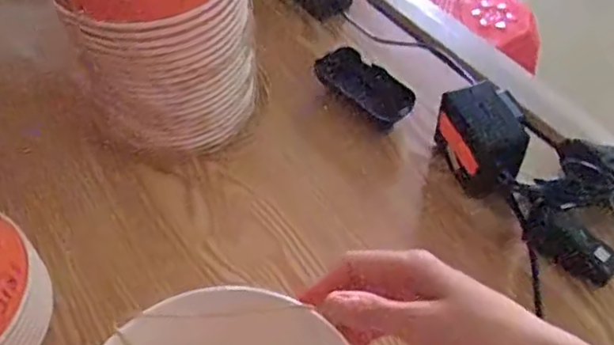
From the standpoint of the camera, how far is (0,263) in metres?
0.435

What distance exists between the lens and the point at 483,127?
0.542m

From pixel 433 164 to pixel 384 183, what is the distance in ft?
0.166

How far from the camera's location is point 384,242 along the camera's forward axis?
0.538 m

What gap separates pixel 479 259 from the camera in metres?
0.524

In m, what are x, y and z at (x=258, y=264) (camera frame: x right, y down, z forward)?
(-0.041, 0.078, 0.533)

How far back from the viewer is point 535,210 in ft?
1.741

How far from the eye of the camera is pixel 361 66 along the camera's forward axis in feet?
2.175

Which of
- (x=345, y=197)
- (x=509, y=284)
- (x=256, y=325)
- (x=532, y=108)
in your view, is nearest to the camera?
(x=256, y=325)

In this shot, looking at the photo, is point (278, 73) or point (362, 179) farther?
point (278, 73)

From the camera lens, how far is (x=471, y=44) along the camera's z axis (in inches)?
27.80

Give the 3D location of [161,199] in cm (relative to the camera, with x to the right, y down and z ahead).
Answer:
(-13.0, 2.4, 56.3)

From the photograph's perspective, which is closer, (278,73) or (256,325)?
(256,325)

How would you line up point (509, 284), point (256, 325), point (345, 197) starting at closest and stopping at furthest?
1. point (256, 325)
2. point (509, 284)
3. point (345, 197)

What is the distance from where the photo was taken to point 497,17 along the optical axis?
1.023 m

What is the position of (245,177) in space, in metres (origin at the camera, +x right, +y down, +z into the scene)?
(-0.057, 0.005, 0.585)

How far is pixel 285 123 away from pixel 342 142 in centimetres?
6.0

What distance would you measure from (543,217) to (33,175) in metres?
0.445

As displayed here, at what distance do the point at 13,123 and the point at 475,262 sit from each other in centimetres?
43.5

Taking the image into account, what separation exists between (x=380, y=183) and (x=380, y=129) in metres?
0.068

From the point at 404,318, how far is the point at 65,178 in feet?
1.181

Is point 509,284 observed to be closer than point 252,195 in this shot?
Yes

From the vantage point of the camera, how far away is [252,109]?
623mm
